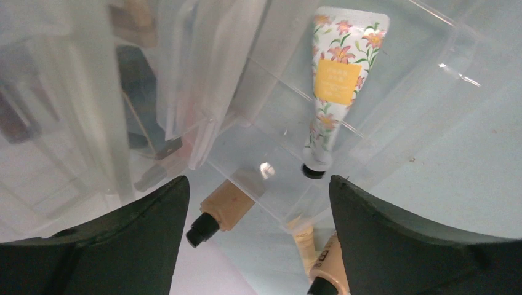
<question>Rotate this image 180 degrees: would the black cap @ (205, 225) then appear lower than the beige tube @ (327, 273)?</question>
<answer>Yes.</answer>
<question>If the rule is 'grab the white floral tube @ (350, 30) unless it is closer to the camera than the beige tube @ (327, 273)', should the white floral tube @ (350, 30) be grabbed?</question>
<answer>No.</answer>
<question>Placing cropped thumbnails of the black cap @ (205, 225) and the beige tube @ (327, 273) side by side in their original left-to-right order, which would be at the left end, the black cap @ (205, 225) or the beige tube @ (327, 273)?</question>
<answer>The black cap.</answer>
<question>If this image loads line by line from the bottom up, which of the black cap @ (205, 225) or the beige tube @ (327, 273) appears on screen first?</question>
<answer>The beige tube.</answer>
<question>To set a cup at the far left of the pair in the image, next to which object should it go, the black cap @ (205, 225) or the beige tube @ (327, 273)?</question>
<answer>The black cap.</answer>
<question>With focus locked on the beige tube @ (327, 273), does the white floral tube @ (350, 30) sit behind the focus or in front of the focus?</question>
<answer>In front of the focus.</answer>
